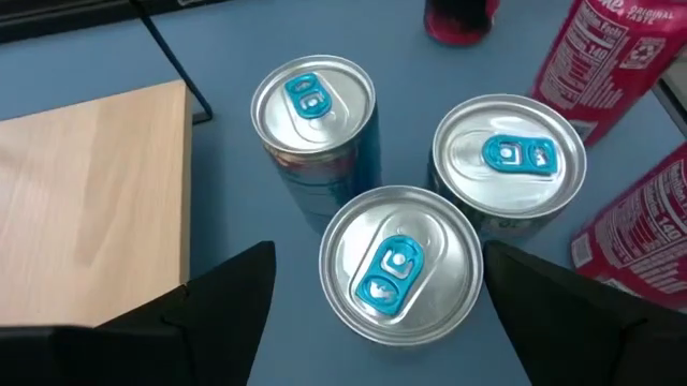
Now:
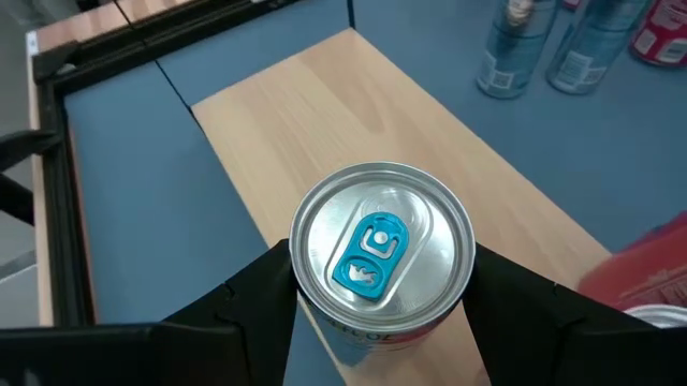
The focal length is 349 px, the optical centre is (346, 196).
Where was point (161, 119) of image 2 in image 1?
out of view
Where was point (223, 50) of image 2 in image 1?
[90, 49]
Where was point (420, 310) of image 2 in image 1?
moved
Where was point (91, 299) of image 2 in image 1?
out of view
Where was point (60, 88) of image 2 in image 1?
out of view
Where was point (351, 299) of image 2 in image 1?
moved
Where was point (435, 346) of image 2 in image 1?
out of view
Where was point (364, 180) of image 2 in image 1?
moved
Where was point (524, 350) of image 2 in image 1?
on the gripper
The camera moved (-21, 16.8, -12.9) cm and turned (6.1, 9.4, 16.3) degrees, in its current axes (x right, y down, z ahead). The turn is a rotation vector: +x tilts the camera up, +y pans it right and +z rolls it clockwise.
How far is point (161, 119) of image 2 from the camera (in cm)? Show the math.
In image 1: out of view, so can't triangulate
Estimated depth ≈ 41.1 cm
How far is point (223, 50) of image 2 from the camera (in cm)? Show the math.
In image 1: (90, 49)
Lens distortion: small
With the camera's turn undone = (90, 49) rotated by (-6.1, -9.4, -16.3) degrees = (-33, 166)
Shift in x = -33 - 223 = -256 px
Pixels from centre = -33 - 346 = -379 px
Depth = (focal length × move right - pixels from centre × move ahead) / shift = (349 × (-21) - (-379) × (-12.9)) / (-256) = (-7329 - 4889.1) / (-256) = -12218.1 / (-256) = 47.7 cm
